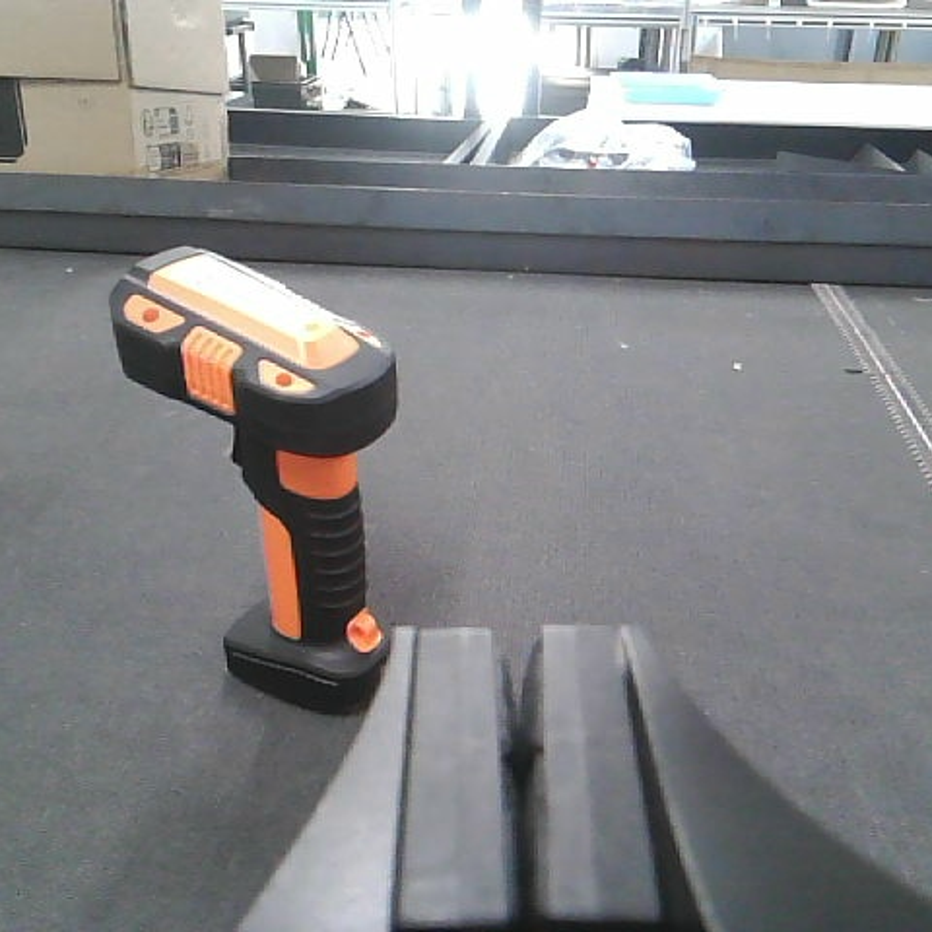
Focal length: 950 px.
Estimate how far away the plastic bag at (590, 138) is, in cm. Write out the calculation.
Physical size: about 25.9 cm
Endpoints: (537, 137), (689, 142)
Size in pixels = sqrt((689 - 537)^2 + (142 - 137)^2) = 152 px
Depth = focal length * physical size / size in pixels = 950 * 25.9 / 152 = 161.9 cm
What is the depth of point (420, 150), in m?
1.840
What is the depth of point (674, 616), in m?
0.481
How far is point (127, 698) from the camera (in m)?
0.424
